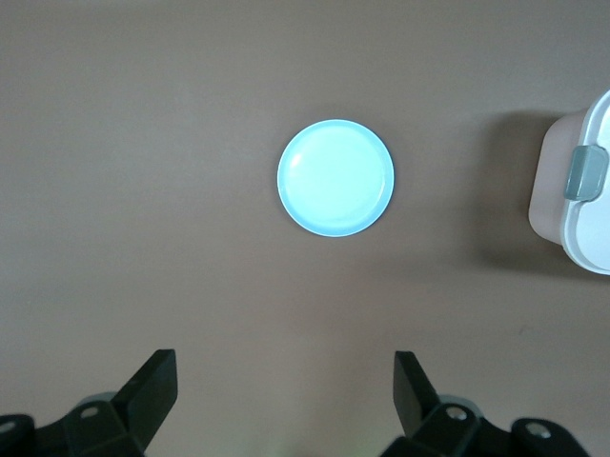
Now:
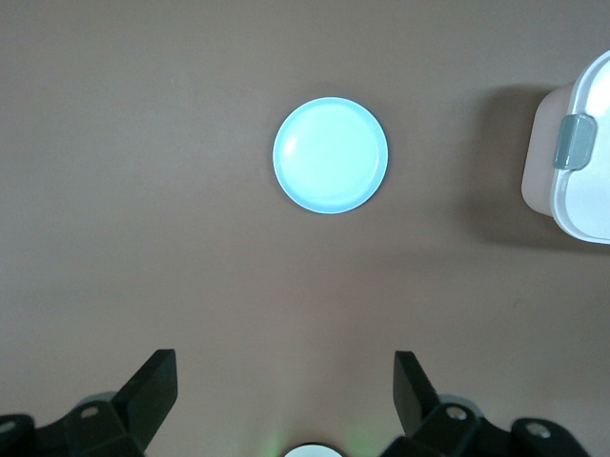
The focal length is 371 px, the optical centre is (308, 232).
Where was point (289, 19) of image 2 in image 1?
[296, 41]
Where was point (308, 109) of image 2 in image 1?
[314, 130]
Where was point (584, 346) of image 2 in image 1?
[593, 376]
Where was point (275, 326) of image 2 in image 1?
[276, 349]
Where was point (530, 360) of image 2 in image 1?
[536, 389]
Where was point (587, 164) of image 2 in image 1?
[599, 195]
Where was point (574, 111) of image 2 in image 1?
[585, 142]
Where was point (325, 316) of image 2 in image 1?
[327, 340]
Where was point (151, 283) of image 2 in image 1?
[150, 302]
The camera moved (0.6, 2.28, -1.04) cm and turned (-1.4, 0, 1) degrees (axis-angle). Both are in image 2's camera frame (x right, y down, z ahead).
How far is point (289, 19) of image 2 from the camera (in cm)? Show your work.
In image 1: (296, 41)
Lens distortion: small
Corrected for the turn = (296, 41) rotated by (1.4, 0, -1) degrees = (292, 30)
Disparity in y = 30 - 19 = 11 px
Pixels from centre = 30 - 232 = -202 px
Depth = (focal length * move down - pixels from centre * move ahead) / disparity = (371 * 2.28 - (-202) * (-1.04)) / 11 = (845.88 - 210.08) / 11 = 635.8 / 11 = 57.8 cm
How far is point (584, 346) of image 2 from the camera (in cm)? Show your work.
In image 1: (593, 376)
Lens distortion: small
Corrected for the turn = (593, 376) rotated by (1.4, 0, -1) degrees = (593, 361)
Disparity in y = 361 - 346 = 15 px
Pixels from centre = 361 - 232 = 129 px
Depth = (focal length * move down - pixels from centre * move ahead) / disparity = (371 * 2.28 - 129 * (-1.04)) / 15 = (845.88 - (-134.16)) / 15 = 980.04 / 15 = 65.3 cm
